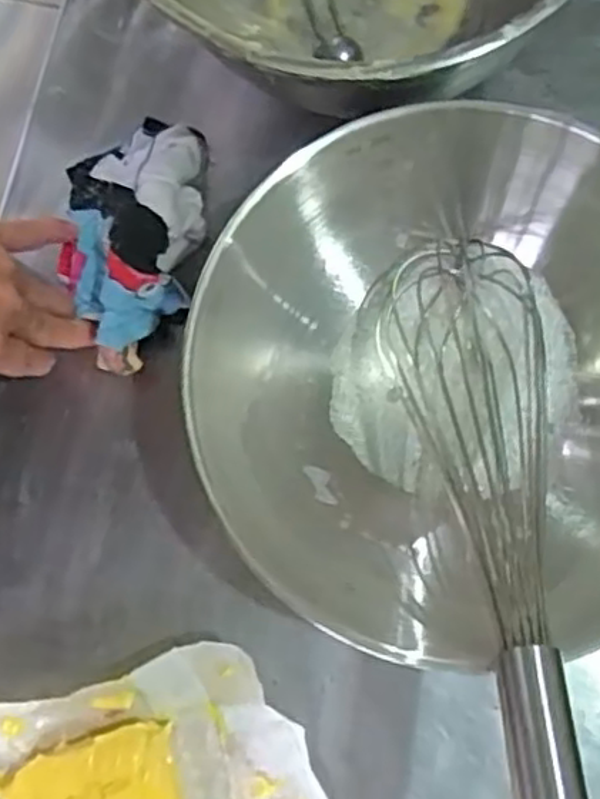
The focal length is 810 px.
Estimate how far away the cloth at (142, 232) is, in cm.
42.6
